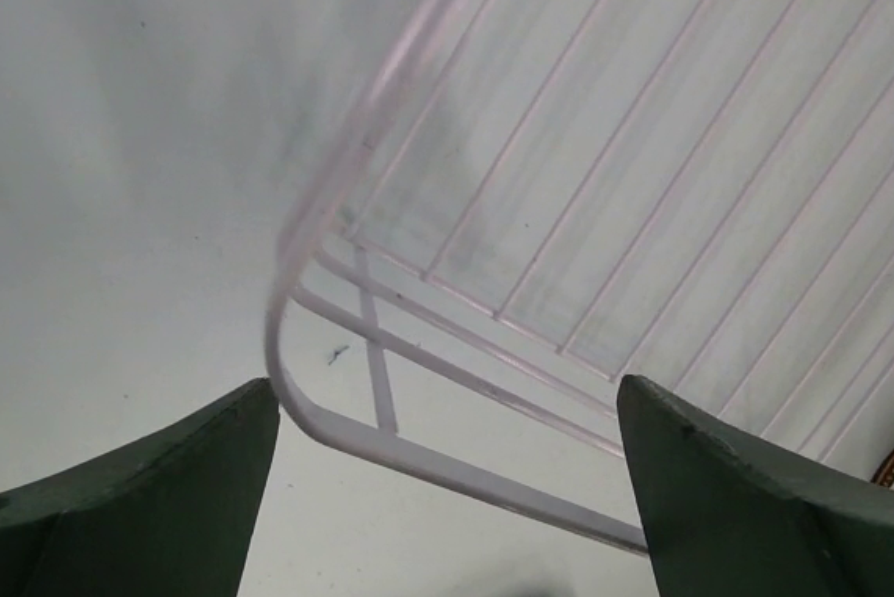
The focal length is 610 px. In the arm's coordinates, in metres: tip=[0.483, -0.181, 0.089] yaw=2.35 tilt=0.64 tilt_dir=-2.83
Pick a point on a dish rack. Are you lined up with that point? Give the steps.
Dish rack: pixel (661, 154)
Where the gripper would land if lowered straight down: (387, 297)
Offset right in the image: about 0.106 m
Offset up in the image: about 0.045 m
Image right, in the arm's axes = (cos(yaw), sin(yaw)) = (cos(2.35), sin(2.35)) = (-0.703, 0.711)
Image up, in the arm's axes = (-sin(yaw), cos(yaw)) = (-0.711, -0.703)
Move = offset right * image right + offset up * image up = 0.106 * (-0.703, 0.711) + 0.045 * (-0.711, -0.703) = (-0.107, 0.044) m
Target = tip + move = (0.483, -0.181) + (-0.107, 0.044) = (0.376, -0.137) m
Distance to move = sqrt((-0.107)^2 + 0.044^2) = 0.116 m
Lined up (within 0.02 m)? 0.116 >= 0.02, so no
